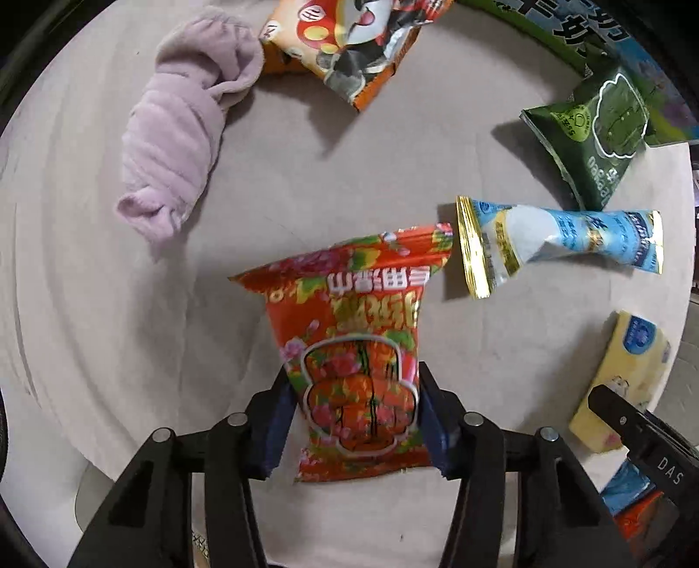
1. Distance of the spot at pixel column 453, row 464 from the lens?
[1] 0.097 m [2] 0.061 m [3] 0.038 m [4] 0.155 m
2
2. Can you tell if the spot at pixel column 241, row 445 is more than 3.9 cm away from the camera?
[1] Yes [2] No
1
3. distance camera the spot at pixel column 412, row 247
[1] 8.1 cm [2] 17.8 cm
1
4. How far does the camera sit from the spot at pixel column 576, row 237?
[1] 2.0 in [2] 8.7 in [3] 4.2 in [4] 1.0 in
3
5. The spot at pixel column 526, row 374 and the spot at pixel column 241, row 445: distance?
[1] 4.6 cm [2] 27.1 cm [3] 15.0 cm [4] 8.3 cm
3
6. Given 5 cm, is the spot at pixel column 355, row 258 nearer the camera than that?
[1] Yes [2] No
2
